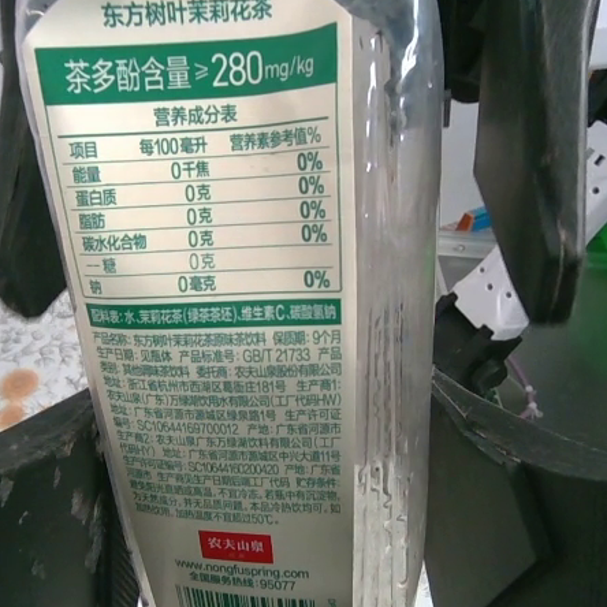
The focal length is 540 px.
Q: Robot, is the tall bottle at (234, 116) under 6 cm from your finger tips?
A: No.
